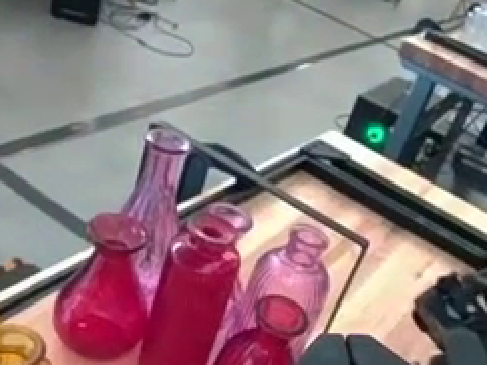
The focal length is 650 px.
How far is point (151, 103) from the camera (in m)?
2.922
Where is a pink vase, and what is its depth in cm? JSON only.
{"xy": [254, 361], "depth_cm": 44.2}
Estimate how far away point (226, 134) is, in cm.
292.0
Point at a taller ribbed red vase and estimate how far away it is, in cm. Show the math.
Pixel: (200, 271)
Opposite edges: (158, 290), (225, 313)
Apparent size = √((225 - 158)² + (313 - 290)²) = 71 px
Physical size ≈ 4.8 cm
Distance from the camera = focal length · physical size / apparent size = 650 · 4.8 / 71 = 43.9 cm
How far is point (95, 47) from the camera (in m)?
3.241
